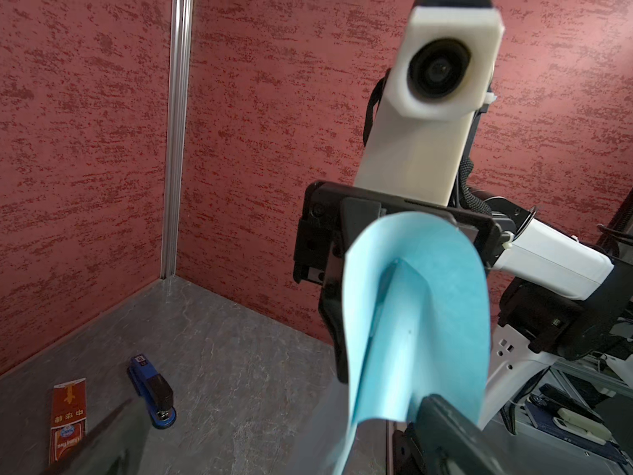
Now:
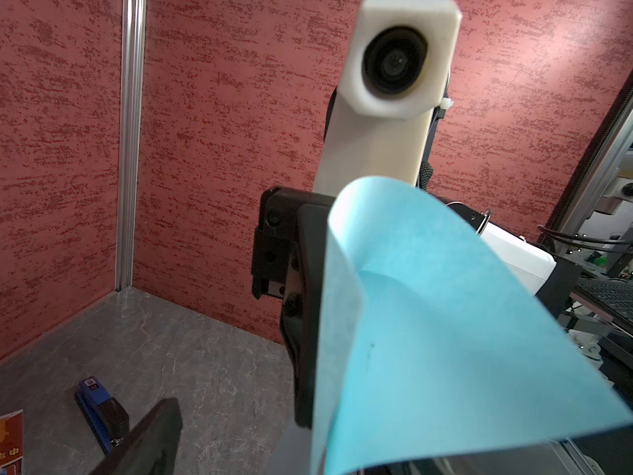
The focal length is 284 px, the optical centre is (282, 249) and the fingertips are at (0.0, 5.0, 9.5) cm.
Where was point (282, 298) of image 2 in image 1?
[321, 283]
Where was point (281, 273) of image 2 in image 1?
[322, 260]
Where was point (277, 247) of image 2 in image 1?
[319, 236]
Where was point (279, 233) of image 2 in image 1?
[321, 224]
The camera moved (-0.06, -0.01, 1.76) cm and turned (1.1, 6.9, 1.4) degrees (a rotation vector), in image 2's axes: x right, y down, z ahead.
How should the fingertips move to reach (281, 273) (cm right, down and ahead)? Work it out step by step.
Match in image 1: (322, 260)
Lens distortion: small
Corrected for the turn = (322, 260) rotated by (-1.1, -6.9, -1.4) degrees = (288, 265)
Disparity in y = 265 - 273 = -8 px, too small to triangulate
Estimated depth ≈ 15.8 cm
Right of the camera = (x - centre x) * depth / focal length = (281 - 282) * 15.8 / 284 = -0.1 cm
Down from the camera = (y - centre y) * depth / focal length = (273 - 249) * 15.8 / 284 = 1.3 cm
Offset = (right, down, depth) - fingertips = (-0.1, 1.3, 15.8) - (0.0, 5.0, 9.5) = (-0.1, -3.7, 6.3) cm
Between the fingers? no
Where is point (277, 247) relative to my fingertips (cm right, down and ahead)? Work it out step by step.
Match in image 1: (319, 236)
Lens distortion: small
Corrected for the turn = (319, 236) rotated by (-1.1, -6.9, -1.4) degrees = (284, 241)
Disparity in x = 284 - 277 = 7 px, too small to triangulate
Estimated depth ≈ 15.3 cm
Right of the camera = (x - centre x) * depth / focal length = (277 - 282) * 15.3 / 284 = -0.3 cm
Down from the camera = (y - centre y) * depth / focal length = (247 - 249) * 15.3 / 284 = -0.1 cm
Offset = (right, down, depth) - fingertips = (-0.3, -0.1, 15.3) - (0.0, 5.0, 9.5) = (-0.3, -5.1, 5.8) cm
Between the fingers? no
